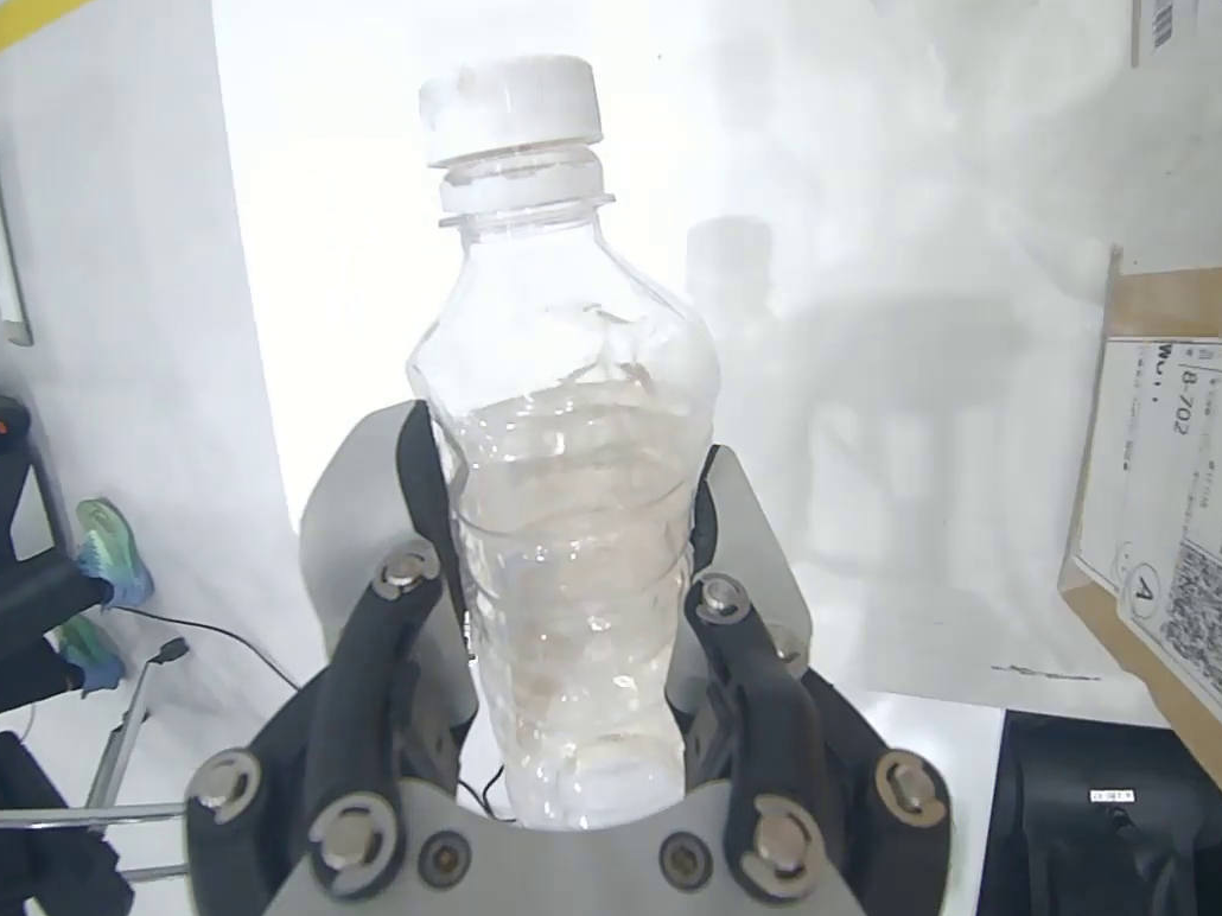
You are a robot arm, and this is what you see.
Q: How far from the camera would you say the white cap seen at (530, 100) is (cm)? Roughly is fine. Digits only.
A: 9
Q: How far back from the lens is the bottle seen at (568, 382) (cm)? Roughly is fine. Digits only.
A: 11
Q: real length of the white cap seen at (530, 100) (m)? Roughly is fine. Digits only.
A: 0.03
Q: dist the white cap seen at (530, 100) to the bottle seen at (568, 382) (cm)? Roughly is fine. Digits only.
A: 5
